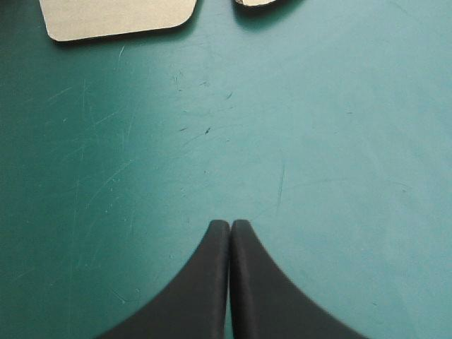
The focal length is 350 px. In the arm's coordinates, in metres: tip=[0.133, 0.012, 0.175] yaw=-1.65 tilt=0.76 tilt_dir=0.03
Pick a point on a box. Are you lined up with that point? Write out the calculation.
Box: at (120, 18)
Going straight down, the gripper lands at: (242, 267)
Gap right in the picture ~ -0.102 m
Gap up in the picture ~ 0.199 m
Picture right, in the arm's axes = (cos(yaw), sin(yaw)) = (cos(-1.65), sin(-1.65)) = (-0.079, -0.997)
Picture up, in the arm's axes = (-sin(yaw), cos(yaw)) = (0.997, -0.079)
Move = gap right * picture right + gap up * picture up = -0.102 * (-0.079, -0.997) + 0.199 * (0.997, -0.079) = (0.206, 0.086) m
New position = tip + move = (0.133, 0.012) + (0.206, 0.086) = (0.339, 0.098) m
Length of the move = sqrt(0.206**2 + 0.086**2) = 0.223 m
Lined up (within 0.02 m)? 0.223 >= 0.02, so no
